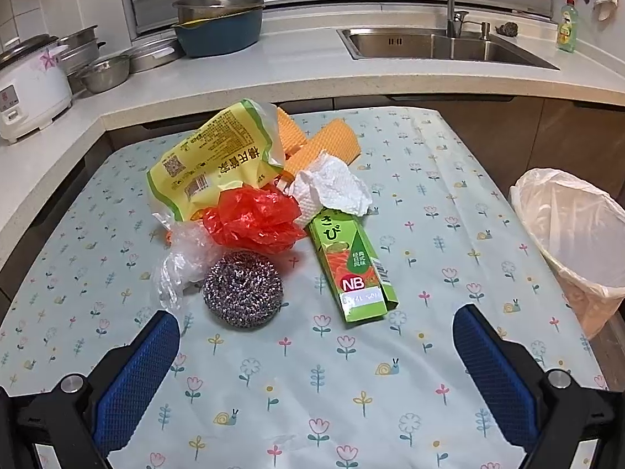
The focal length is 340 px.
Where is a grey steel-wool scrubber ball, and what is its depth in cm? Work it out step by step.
Pixel: (243, 286)
Opposite edges: (218, 316), (271, 262)
Size in the image = √((271 - 218)² + (316 - 262)²) = 76 px
True size ≈ 6.9 cm
Distance from the camera = focal length · true size / size in the image = 340 · 6.9 / 76 = 30.9 cm
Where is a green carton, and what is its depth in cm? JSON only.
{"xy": [363, 289], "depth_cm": 29.2}
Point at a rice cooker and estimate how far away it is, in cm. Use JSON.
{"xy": [41, 100], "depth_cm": 60.1}
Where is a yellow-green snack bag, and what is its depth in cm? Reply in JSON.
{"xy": [234, 149], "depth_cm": 35.3}
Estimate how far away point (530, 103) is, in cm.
64.6
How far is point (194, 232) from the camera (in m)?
0.319
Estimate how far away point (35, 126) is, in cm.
61.5
